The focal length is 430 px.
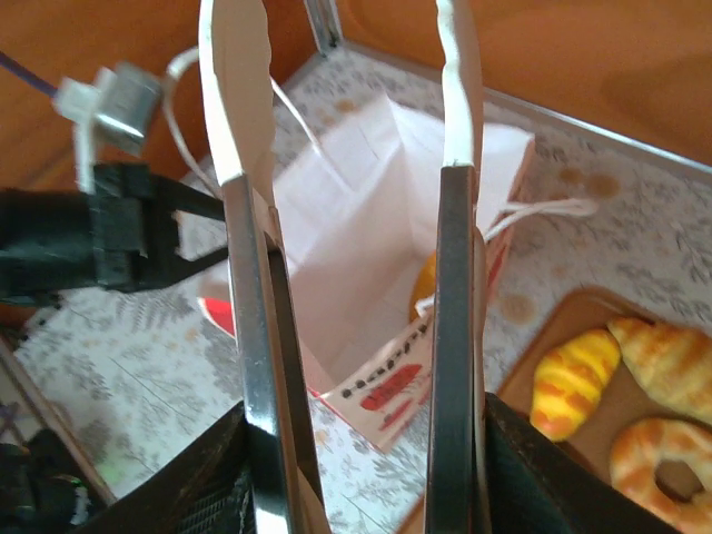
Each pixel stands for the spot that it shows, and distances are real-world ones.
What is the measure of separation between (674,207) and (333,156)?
1.439ft

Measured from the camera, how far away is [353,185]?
33.8cm

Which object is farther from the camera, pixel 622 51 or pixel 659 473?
pixel 622 51

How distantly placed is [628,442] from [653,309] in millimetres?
152

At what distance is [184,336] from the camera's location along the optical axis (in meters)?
0.552

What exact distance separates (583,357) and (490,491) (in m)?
0.386

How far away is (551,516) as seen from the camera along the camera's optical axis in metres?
0.056

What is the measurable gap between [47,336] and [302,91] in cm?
53.6

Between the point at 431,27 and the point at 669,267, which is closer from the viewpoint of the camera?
the point at 669,267

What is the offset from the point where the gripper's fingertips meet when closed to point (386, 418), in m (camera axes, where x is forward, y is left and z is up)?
(0.236, -0.020, -0.081)

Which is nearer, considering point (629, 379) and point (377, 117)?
point (377, 117)

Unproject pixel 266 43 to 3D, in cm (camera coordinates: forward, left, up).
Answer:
(12.7, 2.7, 6.7)

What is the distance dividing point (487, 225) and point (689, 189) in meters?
0.423

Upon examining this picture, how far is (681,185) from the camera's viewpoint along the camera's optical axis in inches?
20.41

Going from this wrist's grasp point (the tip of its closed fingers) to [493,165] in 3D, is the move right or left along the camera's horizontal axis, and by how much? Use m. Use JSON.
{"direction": "right", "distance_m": 0.088}

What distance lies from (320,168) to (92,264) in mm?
154

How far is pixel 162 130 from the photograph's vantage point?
26.44 inches

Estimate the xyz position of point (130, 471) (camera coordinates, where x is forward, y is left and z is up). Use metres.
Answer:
(0.483, 0.256, -0.225)

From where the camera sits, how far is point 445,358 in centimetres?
8.2

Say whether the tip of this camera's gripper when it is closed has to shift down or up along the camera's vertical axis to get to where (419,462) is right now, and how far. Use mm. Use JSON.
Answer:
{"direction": "down", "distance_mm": 159}

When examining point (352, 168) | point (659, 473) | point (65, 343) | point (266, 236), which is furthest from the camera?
point (65, 343)

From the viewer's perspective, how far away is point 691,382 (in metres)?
0.375

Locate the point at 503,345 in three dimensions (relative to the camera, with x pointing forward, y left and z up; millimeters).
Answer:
(470, -158, -81)

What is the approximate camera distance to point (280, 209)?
29.3 cm

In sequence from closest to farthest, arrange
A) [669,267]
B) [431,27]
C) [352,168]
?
[352,168]
[669,267]
[431,27]

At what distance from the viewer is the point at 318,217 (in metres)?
0.321

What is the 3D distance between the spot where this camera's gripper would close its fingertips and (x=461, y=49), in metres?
0.096
